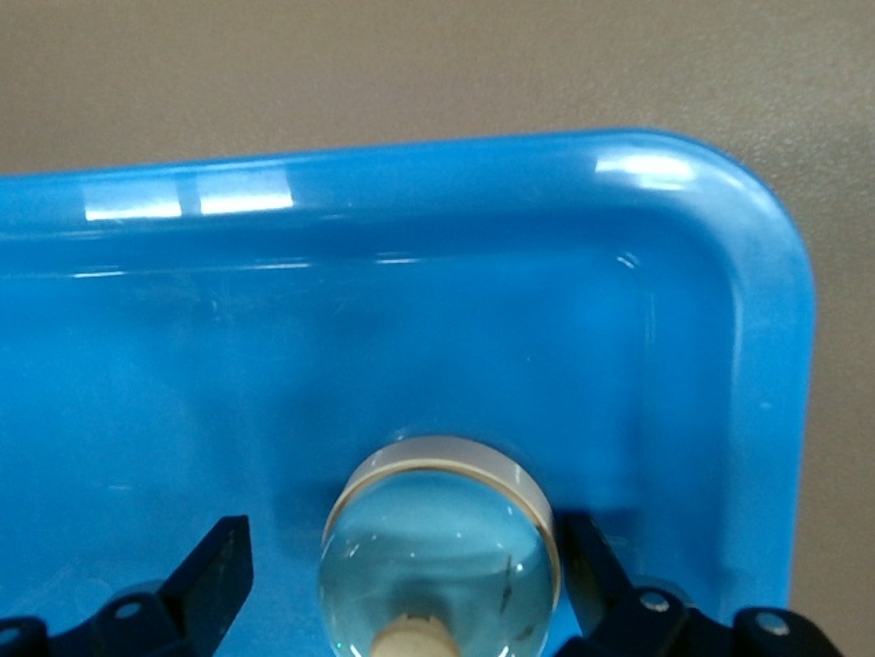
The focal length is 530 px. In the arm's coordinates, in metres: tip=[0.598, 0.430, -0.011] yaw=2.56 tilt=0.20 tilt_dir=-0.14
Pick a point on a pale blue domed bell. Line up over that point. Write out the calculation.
Pale blue domed bell: pixel (440, 555)
Where the gripper would land: (405, 523)
Offset right in the image ≈ 0.019 m
Offset up in the image ≈ 0.021 m, after correcting for the viewing angle (in raw pixels, the point is below the landing spot)
Image right, in the arm's axes = (cos(yaw), sin(yaw)) = (cos(2.56), sin(2.56)) = (-0.836, 0.549)
Image up, in the arm's axes = (-sin(yaw), cos(yaw)) = (-0.549, -0.836)
Move = offset right * image right + offset up * image up = 0.019 * (-0.836, 0.549) + 0.021 * (-0.549, -0.836) = (-0.027, -0.007) m
New position = tip + move = (0.598, 0.430) + (-0.027, -0.007) = (0.571, 0.423) m
Distance to move = sqrt((-0.027)^2 + (-0.007)^2) = 0.028 m
Lined up before moving (within 0.02 m)? 0.028 >= 0.02, so no
